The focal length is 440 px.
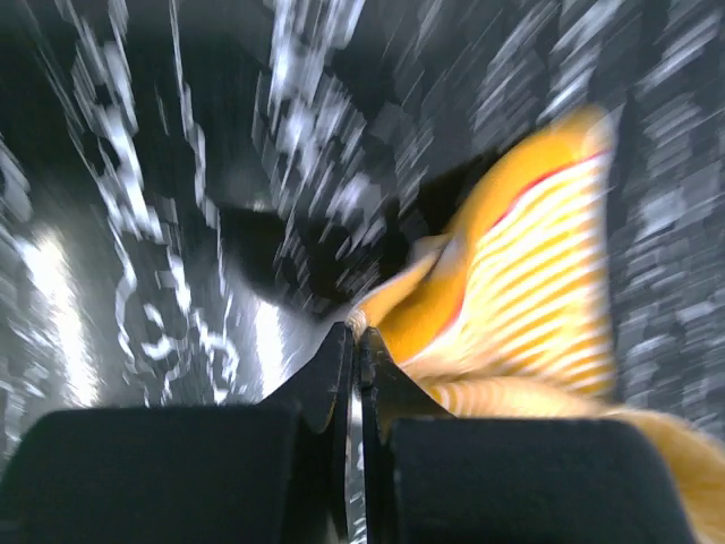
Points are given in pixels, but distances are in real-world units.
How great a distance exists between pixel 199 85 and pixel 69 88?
0.198ft

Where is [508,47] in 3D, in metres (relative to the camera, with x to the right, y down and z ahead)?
(0.099, -0.158, 0.301)

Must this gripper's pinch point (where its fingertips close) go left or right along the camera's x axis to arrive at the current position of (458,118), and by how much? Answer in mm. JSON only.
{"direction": "right", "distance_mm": 66}

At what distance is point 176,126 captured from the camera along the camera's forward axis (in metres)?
0.23

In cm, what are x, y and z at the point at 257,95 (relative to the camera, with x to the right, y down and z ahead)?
(-6.0, -10.1, 24.6)

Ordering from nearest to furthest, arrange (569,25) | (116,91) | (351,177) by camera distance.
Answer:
(116,91) < (351,177) < (569,25)

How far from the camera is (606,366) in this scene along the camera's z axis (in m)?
0.42

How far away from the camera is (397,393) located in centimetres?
8.5

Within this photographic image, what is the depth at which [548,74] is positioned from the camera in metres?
0.32

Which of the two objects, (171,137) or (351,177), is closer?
(171,137)

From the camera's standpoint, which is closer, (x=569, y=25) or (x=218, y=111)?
(x=218, y=111)

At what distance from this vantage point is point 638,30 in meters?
0.34

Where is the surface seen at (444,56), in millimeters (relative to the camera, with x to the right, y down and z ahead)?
(52, -143, 284)

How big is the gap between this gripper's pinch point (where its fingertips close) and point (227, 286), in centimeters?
14.1

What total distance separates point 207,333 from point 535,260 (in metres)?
0.24

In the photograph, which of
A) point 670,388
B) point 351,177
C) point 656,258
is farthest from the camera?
point 670,388

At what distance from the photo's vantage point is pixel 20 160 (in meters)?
0.21

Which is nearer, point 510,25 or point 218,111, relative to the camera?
point 218,111

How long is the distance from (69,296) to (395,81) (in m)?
0.23

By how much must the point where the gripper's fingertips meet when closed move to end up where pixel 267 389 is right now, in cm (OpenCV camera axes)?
(-6.2, 5.6, 14.3)

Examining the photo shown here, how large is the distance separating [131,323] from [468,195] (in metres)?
0.23

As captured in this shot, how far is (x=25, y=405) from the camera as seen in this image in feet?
0.78

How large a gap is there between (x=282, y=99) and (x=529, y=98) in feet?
0.59

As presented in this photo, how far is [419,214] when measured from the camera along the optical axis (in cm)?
30.5

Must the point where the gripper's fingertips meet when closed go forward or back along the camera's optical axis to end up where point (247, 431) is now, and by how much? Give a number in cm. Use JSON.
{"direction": "back", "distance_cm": 11.6}

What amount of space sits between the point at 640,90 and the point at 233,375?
0.39 metres

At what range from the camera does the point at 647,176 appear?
386mm
